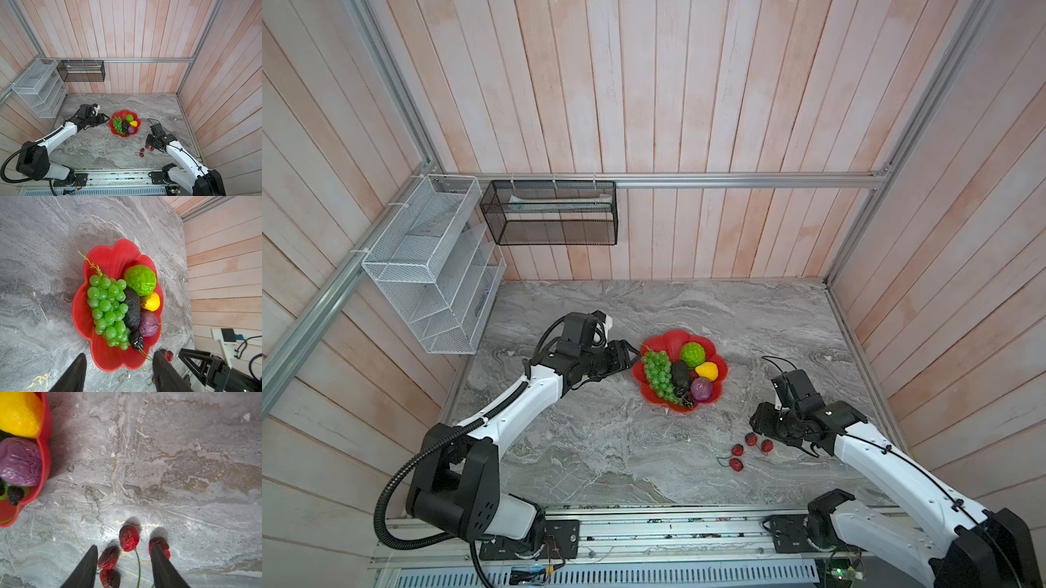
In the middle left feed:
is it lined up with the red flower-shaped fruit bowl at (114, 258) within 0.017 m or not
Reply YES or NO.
NO
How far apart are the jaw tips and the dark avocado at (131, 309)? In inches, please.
Close to 5.9 in.
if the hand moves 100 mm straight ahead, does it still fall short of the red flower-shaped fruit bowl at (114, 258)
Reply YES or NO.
YES
